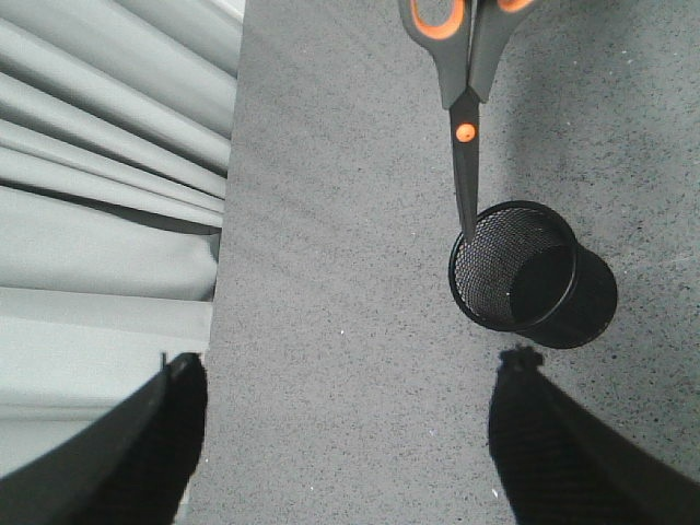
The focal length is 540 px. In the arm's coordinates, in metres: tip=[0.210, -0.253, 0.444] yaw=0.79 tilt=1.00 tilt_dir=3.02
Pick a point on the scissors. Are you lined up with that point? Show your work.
Scissors: at (464, 108)
Going straight down, the gripper lands at: (689, 442)
Gap right in the image: about -0.034 m
Gap up in the image: about 0.155 m
Image right, in the arm's axes = (cos(yaw), sin(yaw)) = (cos(0.79), sin(0.79)) = (0.704, 0.710)
Image up, in the arm's axes = (-sin(yaw), cos(yaw)) = (-0.710, 0.704)
Move = gap right * image right + gap up * image up = -0.034 * (0.704, 0.710) + 0.155 * (-0.710, 0.704) = (-0.134, 0.085) m
Goal = tip + move = (0.210, -0.253) + (-0.134, 0.085) = (0.076, -0.168) m
Length of the move = sqrt((-0.134)^2 + 0.085^2) = 0.159 m
Lined up (within 0.02 m)? 0.159 >= 0.02, so no
